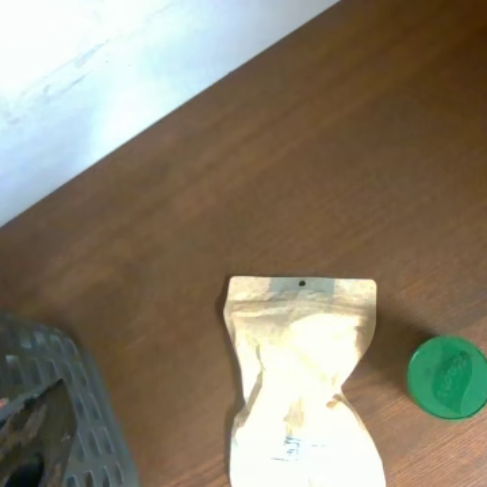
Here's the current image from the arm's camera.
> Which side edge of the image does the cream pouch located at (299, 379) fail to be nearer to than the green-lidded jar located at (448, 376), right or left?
right
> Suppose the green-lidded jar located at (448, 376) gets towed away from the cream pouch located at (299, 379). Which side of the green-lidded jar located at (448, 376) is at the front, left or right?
right
